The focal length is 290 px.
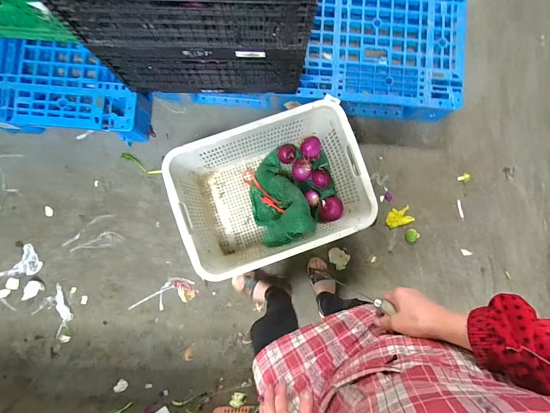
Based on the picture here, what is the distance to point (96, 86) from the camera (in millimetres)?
1038

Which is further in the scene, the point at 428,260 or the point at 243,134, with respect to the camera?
the point at 428,260

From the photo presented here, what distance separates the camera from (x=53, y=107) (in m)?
1.015

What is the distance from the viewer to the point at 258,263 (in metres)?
0.915

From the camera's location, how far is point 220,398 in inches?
42.91

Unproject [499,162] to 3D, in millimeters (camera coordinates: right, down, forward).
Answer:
(909, -180, 1175)

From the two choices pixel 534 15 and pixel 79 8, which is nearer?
pixel 79 8

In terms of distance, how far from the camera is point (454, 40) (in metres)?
1.054

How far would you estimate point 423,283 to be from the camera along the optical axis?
1138 millimetres

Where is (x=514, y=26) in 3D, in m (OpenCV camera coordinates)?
(0.980, -0.736, 1.186)

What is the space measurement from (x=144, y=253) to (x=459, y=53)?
4.567 ft

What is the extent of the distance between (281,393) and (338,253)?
0.696 metres

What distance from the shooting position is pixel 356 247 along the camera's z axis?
1.141 metres

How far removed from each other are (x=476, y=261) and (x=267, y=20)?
1149mm

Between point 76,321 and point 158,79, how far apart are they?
927 millimetres

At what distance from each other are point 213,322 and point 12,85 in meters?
1.119

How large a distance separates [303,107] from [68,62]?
0.875 metres

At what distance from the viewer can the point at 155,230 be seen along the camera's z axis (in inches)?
44.76

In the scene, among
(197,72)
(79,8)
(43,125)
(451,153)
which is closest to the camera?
(79,8)

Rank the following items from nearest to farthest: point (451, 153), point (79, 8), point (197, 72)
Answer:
1. point (79, 8)
2. point (197, 72)
3. point (451, 153)

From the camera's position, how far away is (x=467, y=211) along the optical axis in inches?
45.32

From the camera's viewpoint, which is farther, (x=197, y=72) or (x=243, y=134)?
(x=243, y=134)

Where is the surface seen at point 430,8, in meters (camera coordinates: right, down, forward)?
(0.568, -0.720, 1.054)
